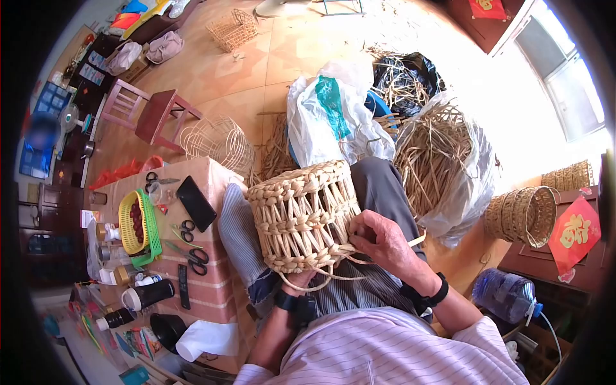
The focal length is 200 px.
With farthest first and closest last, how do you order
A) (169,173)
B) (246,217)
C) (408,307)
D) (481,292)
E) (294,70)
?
(294,70), (481,292), (169,173), (246,217), (408,307)

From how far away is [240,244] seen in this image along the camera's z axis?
41.7 cm

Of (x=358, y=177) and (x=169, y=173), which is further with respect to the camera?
(x=169, y=173)

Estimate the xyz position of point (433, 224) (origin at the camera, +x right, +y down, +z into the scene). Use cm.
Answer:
(49.8, 11.1, 69.9)

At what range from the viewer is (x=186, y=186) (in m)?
0.50

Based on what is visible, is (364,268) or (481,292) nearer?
(364,268)

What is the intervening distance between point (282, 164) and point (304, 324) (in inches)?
27.65

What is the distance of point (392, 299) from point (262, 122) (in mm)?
960

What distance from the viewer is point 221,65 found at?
1.03m

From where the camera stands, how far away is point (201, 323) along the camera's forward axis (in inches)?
17.97

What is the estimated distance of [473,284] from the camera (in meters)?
0.73

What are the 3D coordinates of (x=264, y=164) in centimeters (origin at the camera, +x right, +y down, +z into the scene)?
(-23.1, -15.5, 92.3)

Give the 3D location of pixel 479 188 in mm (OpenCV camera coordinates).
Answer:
(678, -36, 584)

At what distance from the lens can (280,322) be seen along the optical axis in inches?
13.56

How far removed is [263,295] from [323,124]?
1.979 feet

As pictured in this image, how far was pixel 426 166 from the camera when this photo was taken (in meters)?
0.74

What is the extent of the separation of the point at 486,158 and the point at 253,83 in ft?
4.16

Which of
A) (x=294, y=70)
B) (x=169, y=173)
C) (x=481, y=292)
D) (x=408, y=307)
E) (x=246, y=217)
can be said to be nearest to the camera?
(x=408, y=307)

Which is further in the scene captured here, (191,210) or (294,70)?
(294,70)

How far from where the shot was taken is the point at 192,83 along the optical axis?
107.2cm

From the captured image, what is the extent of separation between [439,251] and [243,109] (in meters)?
1.28

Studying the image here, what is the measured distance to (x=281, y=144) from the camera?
918 millimetres

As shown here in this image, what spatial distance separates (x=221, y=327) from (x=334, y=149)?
0.73m
